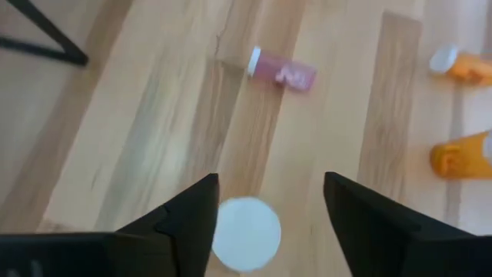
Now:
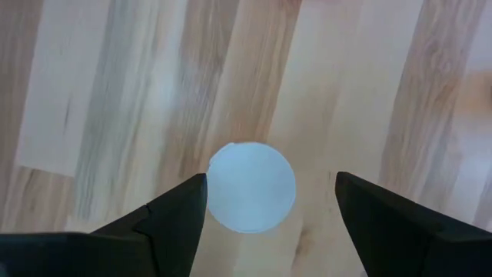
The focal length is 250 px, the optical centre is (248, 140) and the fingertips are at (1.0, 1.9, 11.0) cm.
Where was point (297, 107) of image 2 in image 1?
[282, 172]
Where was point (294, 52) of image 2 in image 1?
[278, 132]
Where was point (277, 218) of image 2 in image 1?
[265, 258]
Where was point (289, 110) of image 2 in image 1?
[276, 175]
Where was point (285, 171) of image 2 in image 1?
[273, 222]
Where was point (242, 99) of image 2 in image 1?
[239, 166]
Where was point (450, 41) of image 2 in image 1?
[393, 125]
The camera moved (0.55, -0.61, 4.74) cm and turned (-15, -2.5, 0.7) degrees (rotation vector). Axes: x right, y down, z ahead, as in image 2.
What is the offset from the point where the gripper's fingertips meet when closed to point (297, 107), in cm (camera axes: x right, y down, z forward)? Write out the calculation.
Same point in image 1: (282, 172)
Lens distortion: small
With the camera's turn undone = (282, 172) rotated by (15, 2.5, -0.7) degrees = (293, 106)
Shift in x = 293 - 297 = -4 px, too small to triangulate
Estimated depth ≈ 18.7 cm
Right of the camera = (x - centre x) × depth / focal length = (297 - 248) × 18.7 / 250 = 3.7 cm
Down from the camera = (y - centre y) × depth / focal length = (107 - 140) × 18.7 / 250 = -2.5 cm
From the fingertips = (right, down, depth) - fingertips = (3.7, -2.5, 18.7) - (1.0, 1.9, 11.0) = (2.7, -4.4, 7.7) cm
Between the fingers? no
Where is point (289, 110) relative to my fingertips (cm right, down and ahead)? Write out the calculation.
Same point in image 1: (276, 175)
Lens distortion: small
With the camera's turn undone = (276, 175) rotated by (15, 2.5, -0.7) degrees = (287, 109)
Shift in x = 287 - 289 = -2 px, too small to triangulate
Estimated depth ≈ 18.7 cm
Right of the camera = (x - centre x) × depth / focal length = (289 - 248) × 18.7 / 250 = 3.1 cm
Down from the camera = (y - centre y) × depth / focal length = (110 - 140) × 18.7 / 250 = -2.2 cm
From the fingertips = (right, down, depth) - fingertips = (3.1, -2.2, 18.7) - (1.0, 1.9, 11.0) = (2.1, -4.1, 7.7) cm
Between the fingers? no
